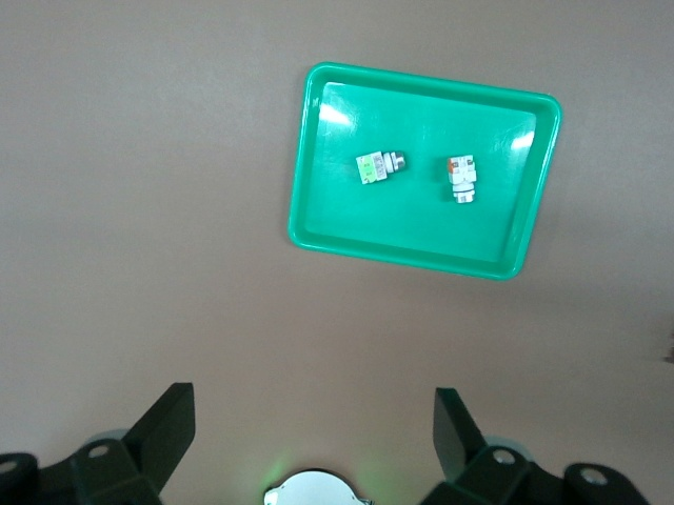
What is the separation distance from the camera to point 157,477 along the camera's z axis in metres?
0.12

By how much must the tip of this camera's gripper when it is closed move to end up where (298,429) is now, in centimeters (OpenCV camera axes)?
(-6.1, 23.5, 53.4)

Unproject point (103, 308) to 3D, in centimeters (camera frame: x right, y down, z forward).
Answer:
(-38.6, 8.5, 66.1)

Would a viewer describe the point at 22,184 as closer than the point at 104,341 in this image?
Yes

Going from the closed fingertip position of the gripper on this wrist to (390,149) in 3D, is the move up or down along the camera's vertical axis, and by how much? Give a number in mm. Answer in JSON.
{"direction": "up", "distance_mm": 212}

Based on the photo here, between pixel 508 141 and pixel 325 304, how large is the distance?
0.35 m

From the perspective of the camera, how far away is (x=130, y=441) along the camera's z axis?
11.5 cm

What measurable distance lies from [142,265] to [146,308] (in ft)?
0.24

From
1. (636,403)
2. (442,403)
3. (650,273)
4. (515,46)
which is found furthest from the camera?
(636,403)

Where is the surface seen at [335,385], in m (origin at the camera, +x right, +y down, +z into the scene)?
(-0.008, 0.212, 0.672)

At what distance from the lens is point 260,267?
0.63 m

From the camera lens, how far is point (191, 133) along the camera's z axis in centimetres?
58.1

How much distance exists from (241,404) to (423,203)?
0.45 meters

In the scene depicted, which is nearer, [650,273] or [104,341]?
[650,273]

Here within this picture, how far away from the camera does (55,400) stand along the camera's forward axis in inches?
28.11

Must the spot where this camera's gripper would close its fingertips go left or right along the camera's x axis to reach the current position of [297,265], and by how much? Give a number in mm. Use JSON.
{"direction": "left", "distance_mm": 55}

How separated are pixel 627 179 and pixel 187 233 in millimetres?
636

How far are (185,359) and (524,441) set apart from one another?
0.58 meters

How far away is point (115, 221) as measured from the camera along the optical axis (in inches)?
24.47

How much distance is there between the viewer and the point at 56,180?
0.61m

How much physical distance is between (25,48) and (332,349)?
617 millimetres

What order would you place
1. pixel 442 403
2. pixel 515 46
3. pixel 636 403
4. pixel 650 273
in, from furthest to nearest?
1. pixel 636 403
2. pixel 650 273
3. pixel 515 46
4. pixel 442 403

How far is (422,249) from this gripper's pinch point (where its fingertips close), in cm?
46.5

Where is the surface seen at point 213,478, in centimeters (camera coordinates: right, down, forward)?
(-23.1, 40.3, 73.8)

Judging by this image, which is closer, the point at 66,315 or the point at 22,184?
the point at 22,184

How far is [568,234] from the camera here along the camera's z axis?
58.5 centimetres

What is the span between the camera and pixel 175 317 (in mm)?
658
